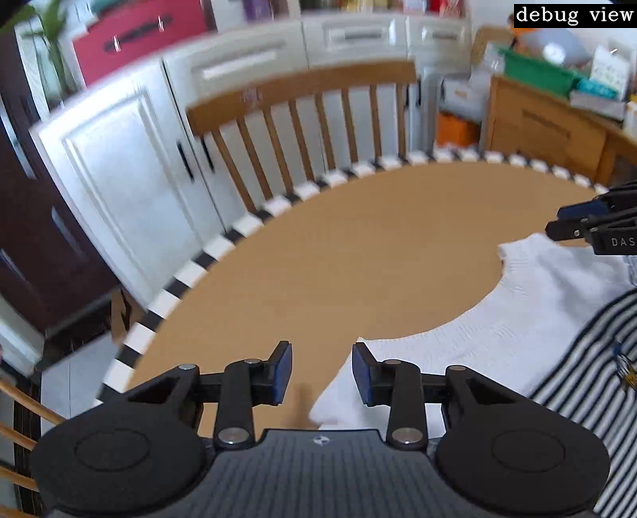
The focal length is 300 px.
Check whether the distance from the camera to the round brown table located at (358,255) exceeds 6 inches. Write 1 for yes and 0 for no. 1
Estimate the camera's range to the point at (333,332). About 9.8 inches.
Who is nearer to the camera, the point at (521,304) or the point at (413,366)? The point at (413,366).
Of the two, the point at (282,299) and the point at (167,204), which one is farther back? The point at (167,204).
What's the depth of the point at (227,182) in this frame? About 36.0 inches.
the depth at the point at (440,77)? About 38.9 inches.
